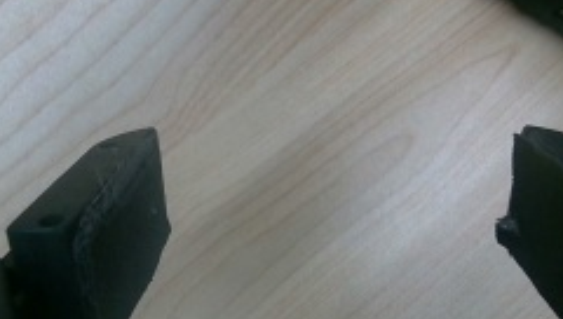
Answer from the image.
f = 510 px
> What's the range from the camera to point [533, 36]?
17.5 cm
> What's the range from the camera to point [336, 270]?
16.8 cm
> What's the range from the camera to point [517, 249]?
10.0 cm
